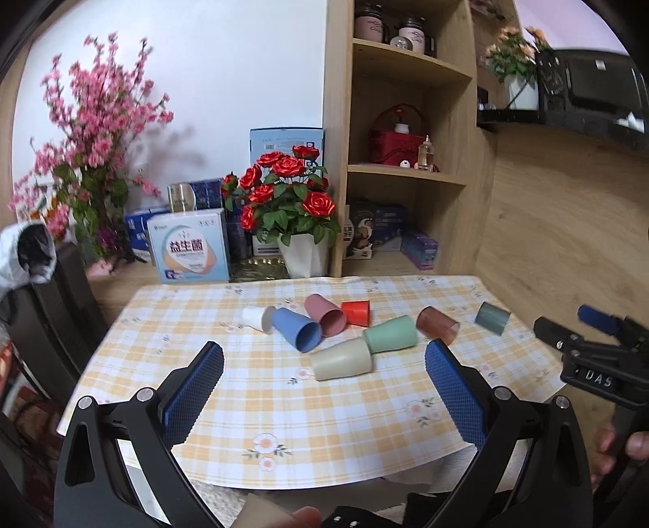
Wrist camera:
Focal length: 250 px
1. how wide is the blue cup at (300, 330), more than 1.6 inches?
Yep
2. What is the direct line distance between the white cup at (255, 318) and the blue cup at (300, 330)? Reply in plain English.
The actual distance between the white cup at (255, 318) and the blue cup at (300, 330) is close to 4.1 inches.
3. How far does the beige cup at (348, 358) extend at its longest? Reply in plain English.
Physically, the beige cup at (348, 358) is about 4.2 inches in length.
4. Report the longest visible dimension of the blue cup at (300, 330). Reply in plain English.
The estimate for the length of the blue cup at (300, 330) is 4.7 inches.
